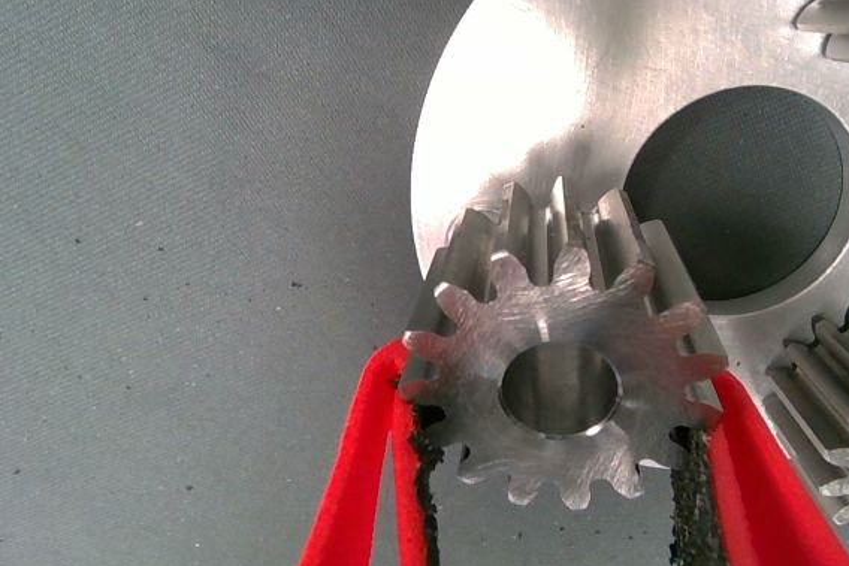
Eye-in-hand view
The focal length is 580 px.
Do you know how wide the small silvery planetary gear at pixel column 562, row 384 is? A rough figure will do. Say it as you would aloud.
Four centimetres
